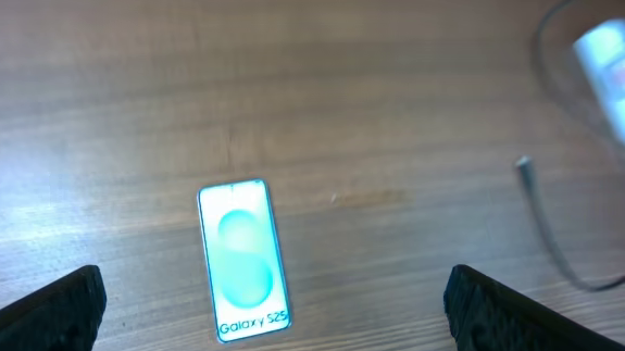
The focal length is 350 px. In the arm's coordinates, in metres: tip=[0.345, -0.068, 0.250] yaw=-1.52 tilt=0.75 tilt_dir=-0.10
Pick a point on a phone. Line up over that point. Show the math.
Phone: at (237, 223)
Going straight down, the gripper lands at: (238, 269)
Gap right in the image ~ -0.003 m
Gap up in the image ~ 0.043 m
Image right, in the arm's axes = (cos(yaw), sin(yaw)) = (cos(-1.52), sin(-1.52)) = (0.051, -0.999)
Image up, in the arm's axes = (-sin(yaw), cos(yaw)) = (0.999, 0.051)
Move = gap right * image right + gap up * image up = -0.003 * (0.051, -0.999) + 0.043 * (0.999, 0.051) = (0.043, 0.005) m
New position = tip + move = (0.345, -0.068) + (0.043, 0.005) = (0.388, -0.063) m
Length of the move = sqrt(0.043**2 + 0.005**2) = 0.043 m
Lined up already (within 0.02 m)? 0.043 >= 0.02, so no
